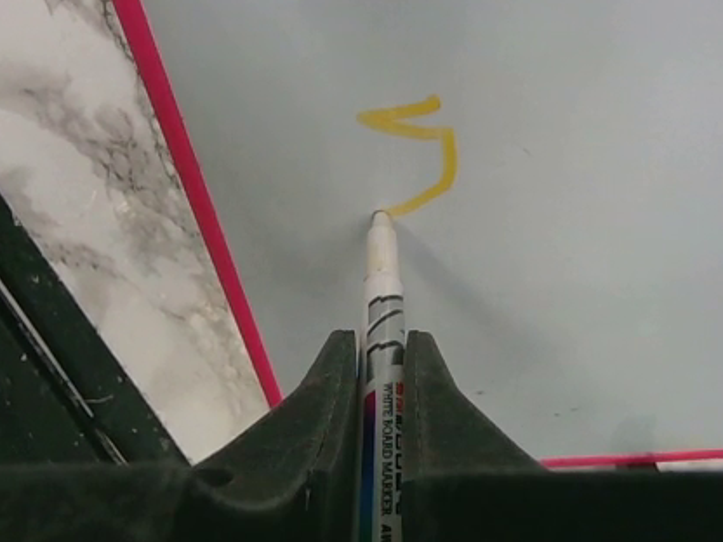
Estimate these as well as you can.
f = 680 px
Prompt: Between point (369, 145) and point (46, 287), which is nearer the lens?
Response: point (369, 145)

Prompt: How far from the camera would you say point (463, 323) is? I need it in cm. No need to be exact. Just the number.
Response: 21

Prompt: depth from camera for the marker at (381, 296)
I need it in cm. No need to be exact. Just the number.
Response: 15

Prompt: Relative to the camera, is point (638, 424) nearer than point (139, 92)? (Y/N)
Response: Y

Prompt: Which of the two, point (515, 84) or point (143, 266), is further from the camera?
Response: point (143, 266)

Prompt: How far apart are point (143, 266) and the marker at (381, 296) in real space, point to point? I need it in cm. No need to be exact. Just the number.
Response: 21

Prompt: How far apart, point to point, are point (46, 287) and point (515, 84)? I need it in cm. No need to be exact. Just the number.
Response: 26

